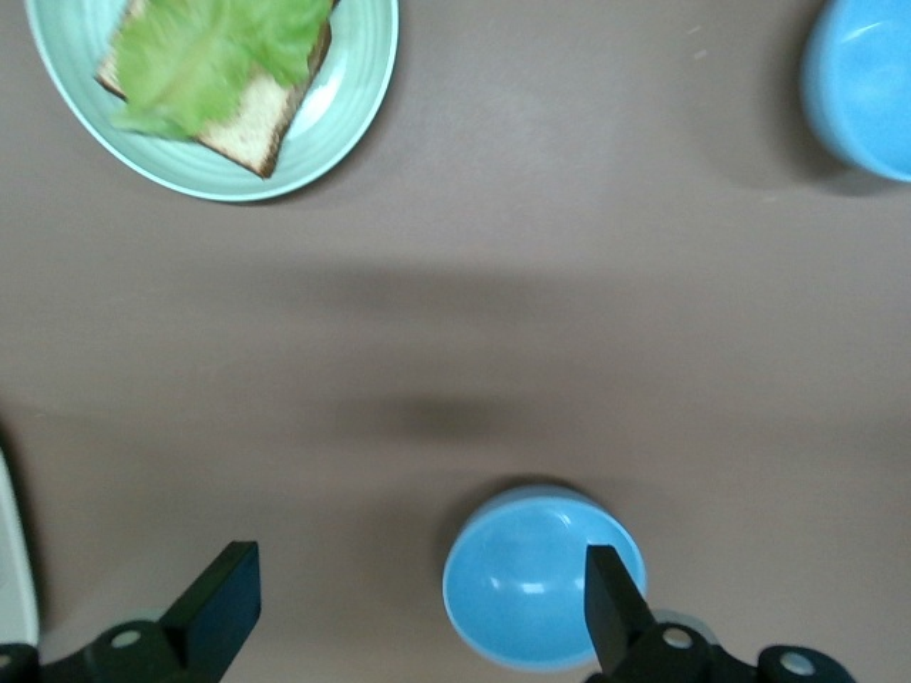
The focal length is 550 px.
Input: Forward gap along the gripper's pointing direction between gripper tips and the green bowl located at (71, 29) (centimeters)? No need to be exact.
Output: 17 centimeters
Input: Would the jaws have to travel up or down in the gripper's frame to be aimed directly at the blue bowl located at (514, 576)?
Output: down
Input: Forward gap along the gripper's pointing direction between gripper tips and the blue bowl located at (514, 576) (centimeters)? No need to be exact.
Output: 23 centimeters
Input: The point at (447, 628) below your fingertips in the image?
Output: yes
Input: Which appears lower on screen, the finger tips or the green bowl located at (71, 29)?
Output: the finger tips
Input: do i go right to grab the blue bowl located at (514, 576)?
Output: yes
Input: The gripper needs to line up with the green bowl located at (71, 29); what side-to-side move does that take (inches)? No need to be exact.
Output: left 8 inches
